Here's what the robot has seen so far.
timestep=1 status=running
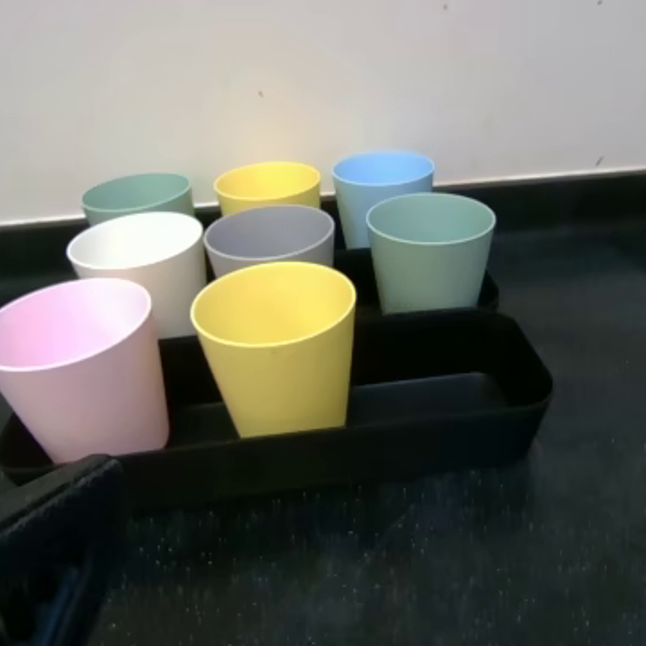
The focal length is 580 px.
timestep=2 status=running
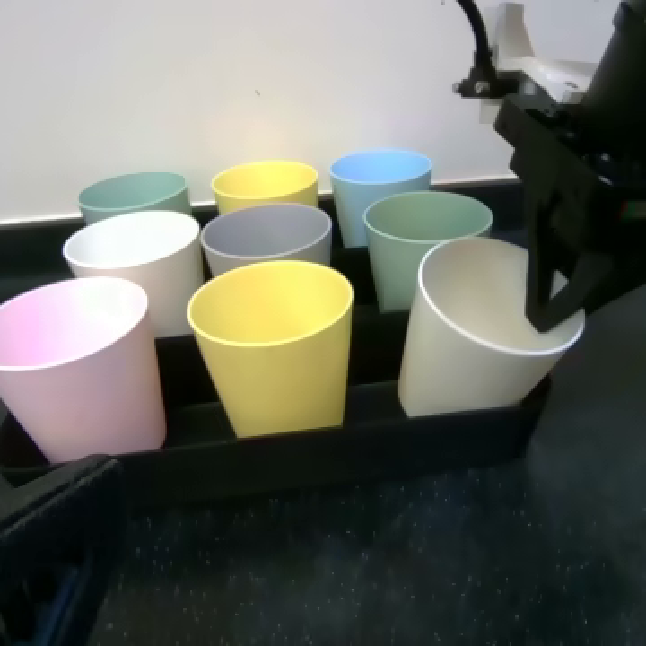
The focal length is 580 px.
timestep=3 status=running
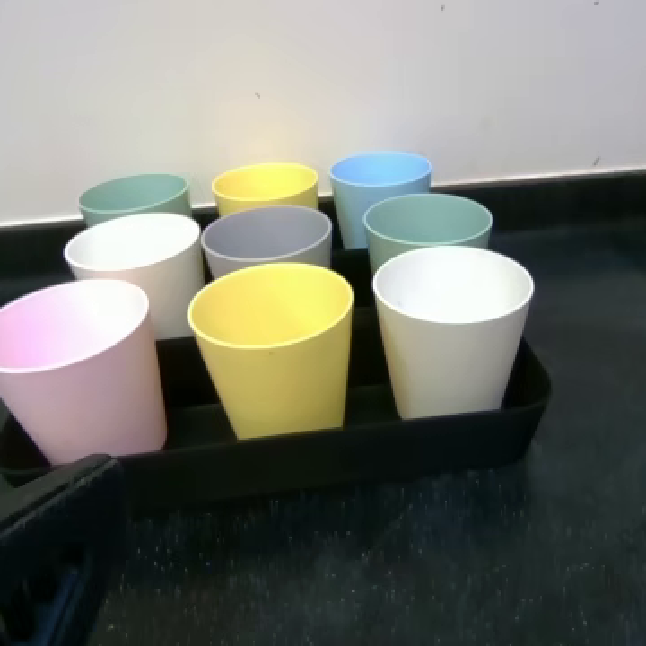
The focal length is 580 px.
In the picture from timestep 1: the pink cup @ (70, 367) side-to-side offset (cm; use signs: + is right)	-13
